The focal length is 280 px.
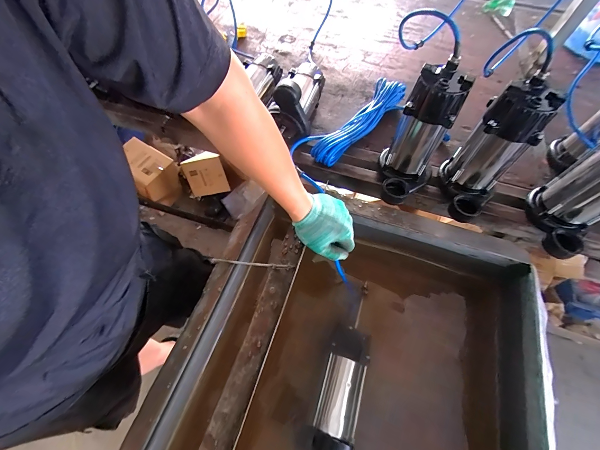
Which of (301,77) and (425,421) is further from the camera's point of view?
(301,77)

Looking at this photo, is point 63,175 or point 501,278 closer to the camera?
point 63,175

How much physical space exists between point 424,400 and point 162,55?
0.694m

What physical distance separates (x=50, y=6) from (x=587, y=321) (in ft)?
5.654

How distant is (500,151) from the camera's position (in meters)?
0.499

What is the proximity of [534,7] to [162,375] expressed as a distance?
157.8cm

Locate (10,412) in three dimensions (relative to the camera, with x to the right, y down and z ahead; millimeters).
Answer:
(-340, 220, 326)

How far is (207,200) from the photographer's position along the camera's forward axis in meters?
1.467

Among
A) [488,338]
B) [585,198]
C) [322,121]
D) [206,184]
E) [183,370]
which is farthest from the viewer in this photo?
[206,184]

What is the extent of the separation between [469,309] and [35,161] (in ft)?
2.523

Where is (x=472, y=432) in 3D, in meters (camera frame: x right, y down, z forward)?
(0.314, 0.379, 0.502)

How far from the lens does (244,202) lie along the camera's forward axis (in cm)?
139.2

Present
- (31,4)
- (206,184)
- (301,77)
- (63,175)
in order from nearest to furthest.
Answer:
1. (31,4)
2. (63,175)
3. (301,77)
4. (206,184)

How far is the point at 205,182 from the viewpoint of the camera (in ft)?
4.229

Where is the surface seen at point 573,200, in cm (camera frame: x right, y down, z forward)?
(50.6, -4.6, 50.7)

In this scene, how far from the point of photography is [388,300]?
2.251 ft

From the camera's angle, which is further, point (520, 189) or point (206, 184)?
point (206, 184)

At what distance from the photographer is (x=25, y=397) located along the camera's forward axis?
32.1 cm

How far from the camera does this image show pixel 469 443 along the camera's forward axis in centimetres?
49.8

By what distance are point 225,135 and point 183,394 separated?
0.403 metres

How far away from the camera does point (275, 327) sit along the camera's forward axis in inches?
18.41

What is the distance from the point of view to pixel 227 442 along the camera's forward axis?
39.2cm

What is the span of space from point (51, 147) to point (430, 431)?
68.6 cm
